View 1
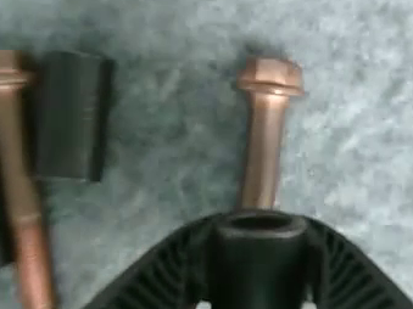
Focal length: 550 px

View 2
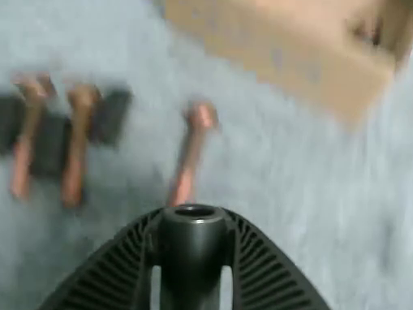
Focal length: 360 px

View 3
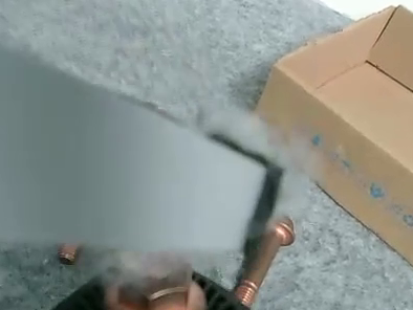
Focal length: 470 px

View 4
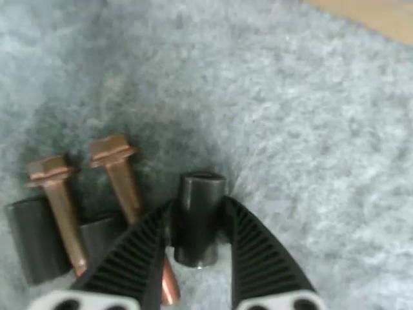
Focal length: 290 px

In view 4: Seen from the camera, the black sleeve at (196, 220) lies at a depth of 99 mm.
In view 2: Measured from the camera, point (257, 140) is 222 mm away.
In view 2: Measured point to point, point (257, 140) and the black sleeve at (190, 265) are 132 mm apart.
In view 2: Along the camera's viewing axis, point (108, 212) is 194 mm out.
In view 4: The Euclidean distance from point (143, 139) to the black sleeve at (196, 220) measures 36 mm.
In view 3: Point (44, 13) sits 343 mm from the camera.
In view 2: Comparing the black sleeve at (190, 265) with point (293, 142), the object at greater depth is point (293, 142).
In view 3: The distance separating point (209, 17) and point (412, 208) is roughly 226 mm.
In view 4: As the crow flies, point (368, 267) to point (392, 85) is 66 mm.
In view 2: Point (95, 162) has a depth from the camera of 207 mm.
